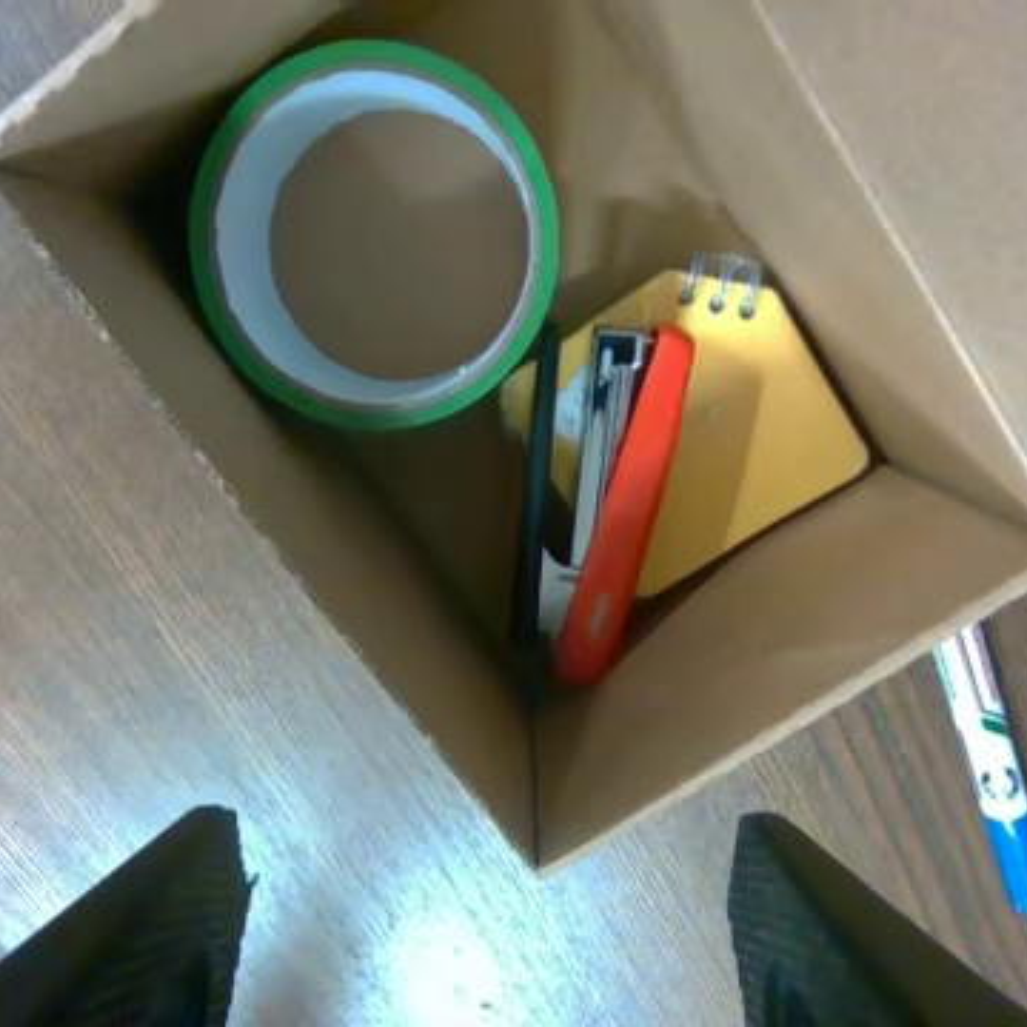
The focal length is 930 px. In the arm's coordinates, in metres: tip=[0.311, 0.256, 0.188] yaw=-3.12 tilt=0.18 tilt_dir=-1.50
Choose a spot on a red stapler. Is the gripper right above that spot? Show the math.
Red stapler: at (620, 500)
Spot straight below the gripper: (499, 471)
Error right in the picture ~ 0.033 m
Error up in the picture ~ -0.001 m
Picture right, in the arm's axes = (cos(yaw), sin(yaw)) = (cos(-3.12), sin(-3.12)) = (-1.000, -0.022)
Picture up, in the arm's axes = (-sin(yaw), cos(yaw)) = (0.022, -1.000)
Move = error right * picture right + error up * picture up = 0.033 * (-1.000, -0.022) + (-0.001) * (0.022, -1.000) = (-0.033, 0.000) m
Goal = tip + move = (0.311, 0.256) + (-0.033, 0.000) = (0.278, 0.256) m
Distance to move = sqrt((-0.033)**2 + 0.000**2) = 0.033 m
Lined up (within 0.02 m)? 0.033 >= 0.02, so no
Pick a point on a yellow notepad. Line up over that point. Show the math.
Yellow notepad: at (785, 423)
Spot straight below the gripper: (499, 471)
Error right in the picture ~ 0.081 m
Error up in the picture ~ 0.018 m
Picture right, in the arm's axes = (cos(yaw), sin(yaw)) = (cos(-3.12), sin(-3.12)) = (-1.000, -0.022)
Picture up, in the arm's axes = (-sin(yaw), cos(yaw)) = (0.022, -1.000)
Move = error right * picture right + error up * picture up = 0.081 * (-1.000, -0.022) + 0.018 * (0.022, -1.000) = (-0.081, -0.020) m
Goal = tip + move = (0.311, 0.256) + (-0.081, -0.020) = (0.230, 0.236) m
Distance to move = sqrt((-0.081)**2 + (-0.020)**2) = 0.083 m
Lined up before moving (within 0.02 m)? 0.083 >= 0.02, so no
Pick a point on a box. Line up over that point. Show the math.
Box: at (335, 543)
Spot straight below the gripper: (499, 471)
Error right in the picture ~ -0.039 m
Error up in the picture ~ -0.005 m
Picture right, in the arm's axes = (cos(yaw), sin(yaw)) = (cos(-3.12), sin(-3.12)) = (-1.000, -0.022)
Picture up, in the arm's axes = (-sin(yaw), cos(yaw)) = (0.022, -1.000)
Move = error right * picture right + error up * picture up = -0.039 * (-1.000, -0.022) + (-0.005) * (0.022, -1.000) = (0.039, 0.006) m
Goal = tip + move = (0.311, 0.256) + (0.039, 0.006) = (0.350, 0.262) m
Distance to move = sqrt(0.039**2 + 0.006**2) = 0.039 m
Lined up before moving (within 0.02 m)? 0.039 >= 0.02, so no
